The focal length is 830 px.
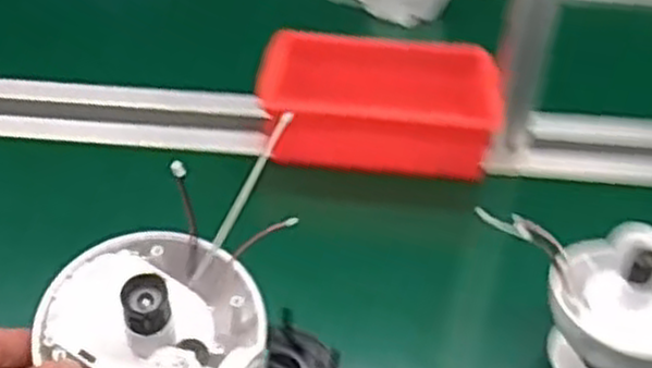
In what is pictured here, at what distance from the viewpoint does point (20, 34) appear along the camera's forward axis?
4.632 feet

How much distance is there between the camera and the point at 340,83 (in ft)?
2.962

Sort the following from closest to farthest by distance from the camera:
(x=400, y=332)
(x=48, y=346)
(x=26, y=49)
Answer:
(x=48, y=346), (x=400, y=332), (x=26, y=49)

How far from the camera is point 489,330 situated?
102.6 cm

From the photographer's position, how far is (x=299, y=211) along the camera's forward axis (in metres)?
1.020

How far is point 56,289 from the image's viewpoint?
450 mm

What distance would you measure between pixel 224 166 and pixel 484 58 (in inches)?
13.23

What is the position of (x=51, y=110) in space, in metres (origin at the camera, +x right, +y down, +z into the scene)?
(-0.338, -0.090, 1.033)

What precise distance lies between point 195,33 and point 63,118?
0.464 metres

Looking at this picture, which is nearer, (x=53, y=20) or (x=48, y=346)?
(x=48, y=346)

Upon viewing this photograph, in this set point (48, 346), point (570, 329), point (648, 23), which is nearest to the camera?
point (48, 346)

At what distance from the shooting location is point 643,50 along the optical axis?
1.314 m

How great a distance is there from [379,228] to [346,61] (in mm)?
226

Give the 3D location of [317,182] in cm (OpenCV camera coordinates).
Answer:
(-1.0, -0.2, 100.1)

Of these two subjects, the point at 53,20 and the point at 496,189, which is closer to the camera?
the point at 496,189

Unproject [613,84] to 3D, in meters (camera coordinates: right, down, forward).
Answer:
(0.467, -0.162, 1.336)

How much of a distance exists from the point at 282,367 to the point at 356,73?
40.1 cm

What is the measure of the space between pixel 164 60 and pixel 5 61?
26.3cm

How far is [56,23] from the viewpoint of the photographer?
1.414m

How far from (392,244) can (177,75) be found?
24.28 inches

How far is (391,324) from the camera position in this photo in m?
1.067

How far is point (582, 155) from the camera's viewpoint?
92.5cm

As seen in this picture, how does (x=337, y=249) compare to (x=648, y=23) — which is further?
(x=648, y=23)
